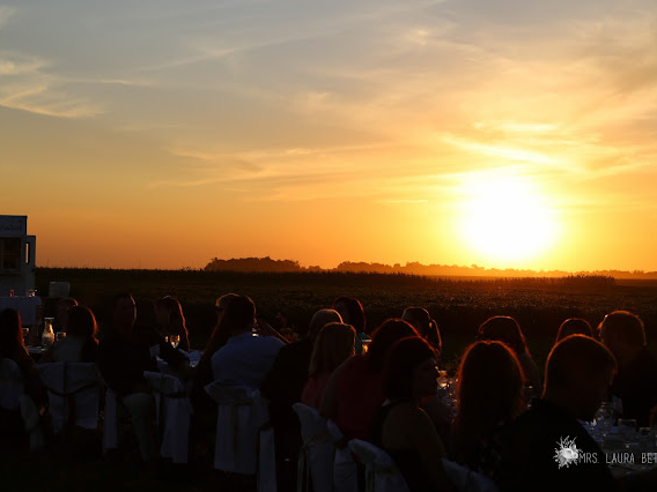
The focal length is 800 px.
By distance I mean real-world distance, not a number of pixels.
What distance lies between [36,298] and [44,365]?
1500 centimetres

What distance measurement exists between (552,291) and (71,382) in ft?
224

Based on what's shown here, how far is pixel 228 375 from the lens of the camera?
6436mm

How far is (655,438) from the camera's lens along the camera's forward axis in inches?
157

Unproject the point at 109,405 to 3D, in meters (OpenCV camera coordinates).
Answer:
(-2.06, 1.51, 7.57)

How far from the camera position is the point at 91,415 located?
7751mm

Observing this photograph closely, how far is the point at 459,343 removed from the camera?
2575 centimetres

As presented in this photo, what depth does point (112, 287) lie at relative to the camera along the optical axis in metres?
55.4

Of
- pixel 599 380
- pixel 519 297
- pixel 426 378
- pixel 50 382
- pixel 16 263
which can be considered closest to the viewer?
pixel 599 380

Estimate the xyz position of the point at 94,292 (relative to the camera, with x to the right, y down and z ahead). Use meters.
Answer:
(-12.21, 2.44, 42.04)

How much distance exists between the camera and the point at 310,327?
6.23m

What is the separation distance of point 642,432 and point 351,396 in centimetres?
168

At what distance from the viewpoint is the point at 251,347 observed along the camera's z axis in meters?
6.39

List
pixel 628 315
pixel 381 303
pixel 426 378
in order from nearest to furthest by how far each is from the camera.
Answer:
1. pixel 426 378
2. pixel 628 315
3. pixel 381 303

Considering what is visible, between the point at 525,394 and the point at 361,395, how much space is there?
42.2 inches

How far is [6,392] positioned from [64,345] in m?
1.00

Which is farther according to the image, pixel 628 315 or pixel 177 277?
pixel 177 277

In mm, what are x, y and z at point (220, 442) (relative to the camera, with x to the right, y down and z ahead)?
(-868, 1583, 6449)

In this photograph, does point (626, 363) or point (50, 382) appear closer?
point (626, 363)

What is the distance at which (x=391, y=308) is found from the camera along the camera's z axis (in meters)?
31.2

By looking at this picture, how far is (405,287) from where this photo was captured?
72.1m

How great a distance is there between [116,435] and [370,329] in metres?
22.2

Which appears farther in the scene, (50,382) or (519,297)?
(519,297)
